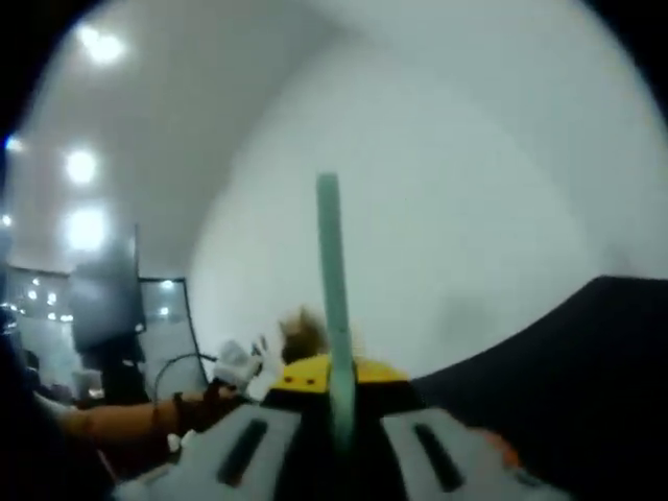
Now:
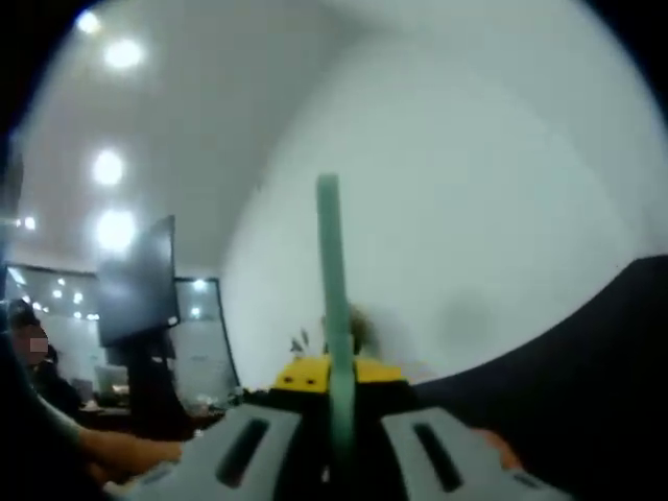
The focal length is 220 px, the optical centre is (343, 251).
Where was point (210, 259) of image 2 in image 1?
[175, 260]
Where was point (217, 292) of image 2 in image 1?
[185, 293]
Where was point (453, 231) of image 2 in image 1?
[405, 244]
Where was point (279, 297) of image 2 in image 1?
[241, 301]
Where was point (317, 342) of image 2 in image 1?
[276, 347]
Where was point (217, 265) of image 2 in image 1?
[183, 266]
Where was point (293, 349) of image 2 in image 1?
[254, 353]
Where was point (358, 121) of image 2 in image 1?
[321, 128]
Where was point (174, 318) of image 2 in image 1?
[140, 325]
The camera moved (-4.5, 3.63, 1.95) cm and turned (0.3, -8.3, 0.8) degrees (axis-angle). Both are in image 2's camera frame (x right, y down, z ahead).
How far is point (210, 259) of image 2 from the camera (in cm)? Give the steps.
In image 1: (175, 260)
Lens distortion: too large to triangulate
Depth by eye ≈ 219.8 cm
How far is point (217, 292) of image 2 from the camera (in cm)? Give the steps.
In image 1: (185, 293)
Lens distortion: too large to triangulate
Depth by eye ≈ 239.3 cm
